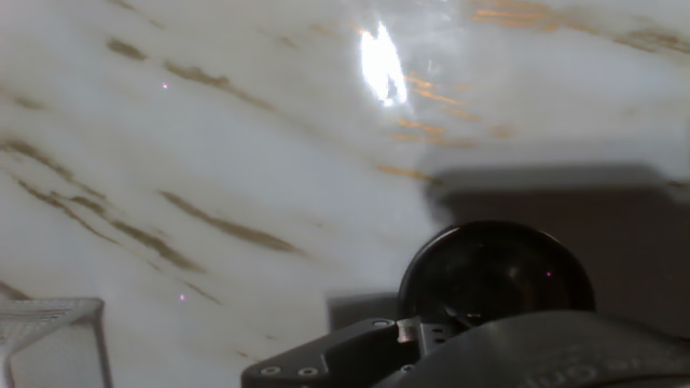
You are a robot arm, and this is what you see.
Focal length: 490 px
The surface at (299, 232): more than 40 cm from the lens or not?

nope

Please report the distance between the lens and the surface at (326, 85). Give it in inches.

I'd say 8.3 in.

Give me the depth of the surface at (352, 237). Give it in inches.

8.6 in or so.

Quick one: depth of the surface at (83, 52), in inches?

Close to 8.9 in.

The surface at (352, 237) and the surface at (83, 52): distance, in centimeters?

About 15.0 cm.

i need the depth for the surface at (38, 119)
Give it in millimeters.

I'd say 234 mm.

